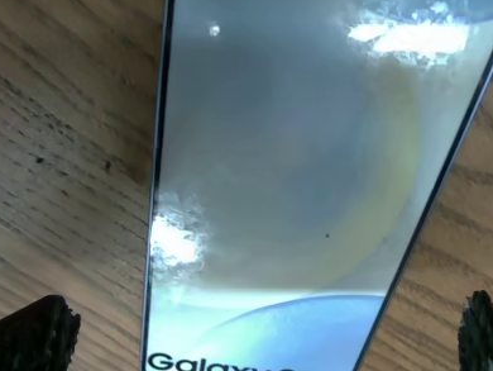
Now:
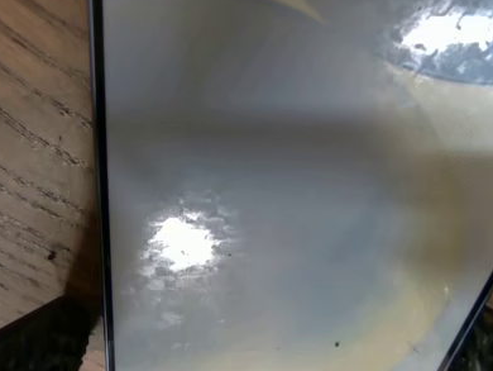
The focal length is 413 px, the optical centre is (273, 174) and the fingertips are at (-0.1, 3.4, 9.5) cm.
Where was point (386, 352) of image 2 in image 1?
[364, 243]
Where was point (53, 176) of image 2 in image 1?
[116, 99]
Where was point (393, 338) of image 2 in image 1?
[369, 231]
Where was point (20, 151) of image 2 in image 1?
[94, 77]
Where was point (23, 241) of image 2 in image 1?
[86, 153]
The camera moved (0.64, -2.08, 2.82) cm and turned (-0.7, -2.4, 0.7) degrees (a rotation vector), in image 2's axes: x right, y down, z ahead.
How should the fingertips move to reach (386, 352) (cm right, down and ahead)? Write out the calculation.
Same point in image 1: (364, 243)
Lens distortion: small
Corrected for the turn = (364, 243) rotated by (0.7, 2.4, -0.7) degrees = (383, 237)
Shift in y = 237 - 352 = -115 px
Pixels from centre = 237 - 174 = 63 px
Depth = (focal length · move down - pixels from centre · move ahead) / shift = (413 · (-2.08) - 63 · 2.82) / (-115) = (-859.04 - 177.66) / (-115) = -1036.7 / (-115) = 9.0 cm
Right of the camera = (x - centre x) · depth / focal length = (386 - 273) · 9.0 / 413 = 2.5 cm
Down from the camera = (y - centre y) · depth / focal length = (352 - 174) · 9.0 / 413 = 3.9 cm
From the fingertips = (right, down, depth) - fingertips = (2.5, 3.9, 9.0) - (-0.1, 3.4, 9.5) = (2.6, 0.5, -0.5) cm
Between the fingers? maybe
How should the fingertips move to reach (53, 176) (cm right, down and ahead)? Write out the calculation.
Same point in image 1: (116, 99)
Lens distortion: small
Corrected for the turn = (116, 99) rotated by (0.7, 2.4, -0.7) degrees = (134, 97)
Shift in x = 134 - 53 = 81 px
Pixels from centre = 134 - 273 = -139 px
Depth = (focal length · move right - pixels from centre · move ahead) / shift = (413 · 0.64 - (-139) · 2.82) / 81 = (264.32 - (-391.98)) / 81 = 656.3 / 81 = 8.1 cm
Right of the camera = (x - centre x) · depth / focal length = (53 - 273) · 8.1 / 413 = -4.3 cm
Down from the camera = (y - centre y) · depth / focal length = (176 - 174) · 8.1 / 413 = 0.0 cm
From the fingertips = (right, down, depth) - fingertips = (-4.3, 0.0, 8.1) - (-0.1, 3.4, 9.5) = (-4.2, -3.4, -1.4) cm
Between the fingers? no
